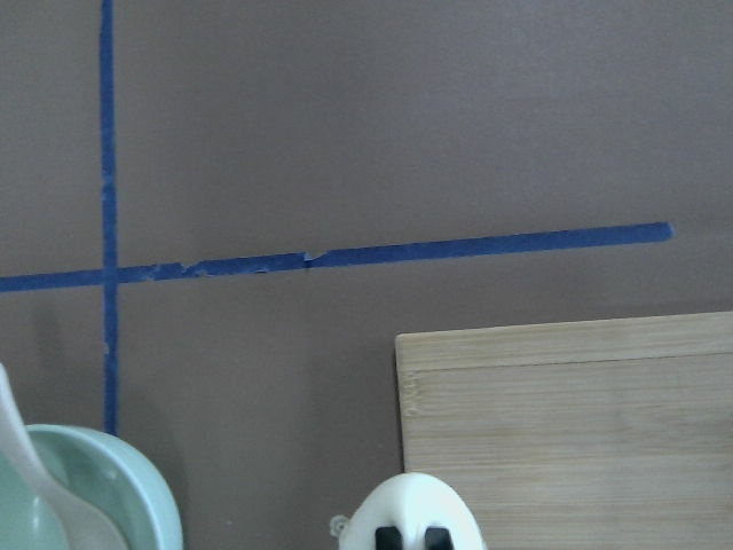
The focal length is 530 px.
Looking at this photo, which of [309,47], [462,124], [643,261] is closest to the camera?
[643,261]

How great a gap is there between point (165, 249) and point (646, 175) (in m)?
0.281

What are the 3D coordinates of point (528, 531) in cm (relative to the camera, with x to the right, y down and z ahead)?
(7.9, 12.7, 26.0)

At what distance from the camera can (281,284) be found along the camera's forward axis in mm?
313

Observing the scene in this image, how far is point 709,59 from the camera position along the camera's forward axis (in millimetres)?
286

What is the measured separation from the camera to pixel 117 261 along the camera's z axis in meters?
0.332

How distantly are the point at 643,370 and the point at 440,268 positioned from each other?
114 mm

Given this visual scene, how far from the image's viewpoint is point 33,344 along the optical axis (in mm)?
336

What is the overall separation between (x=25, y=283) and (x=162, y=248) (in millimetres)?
97

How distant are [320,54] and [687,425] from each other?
0.285 m

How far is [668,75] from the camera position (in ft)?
0.946

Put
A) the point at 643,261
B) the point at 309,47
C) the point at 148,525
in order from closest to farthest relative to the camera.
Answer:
the point at 148,525 < the point at 643,261 < the point at 309,47

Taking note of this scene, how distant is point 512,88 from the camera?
0.990ft

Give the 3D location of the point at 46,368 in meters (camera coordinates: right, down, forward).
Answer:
(-0.202, 0.060, 0.332)

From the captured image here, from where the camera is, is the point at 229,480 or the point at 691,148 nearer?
the point at 691,148

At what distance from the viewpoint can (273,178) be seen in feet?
1.050

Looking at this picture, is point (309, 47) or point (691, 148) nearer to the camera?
point (691, 148)

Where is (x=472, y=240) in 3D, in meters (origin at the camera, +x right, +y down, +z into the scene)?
(0.059, -0.019, 0.297)

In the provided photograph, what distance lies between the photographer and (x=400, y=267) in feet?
0.991

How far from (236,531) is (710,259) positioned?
0.978 feet

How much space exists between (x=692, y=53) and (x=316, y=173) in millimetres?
218

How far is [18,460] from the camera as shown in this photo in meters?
0.272

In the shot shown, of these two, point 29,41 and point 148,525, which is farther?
point 29,41
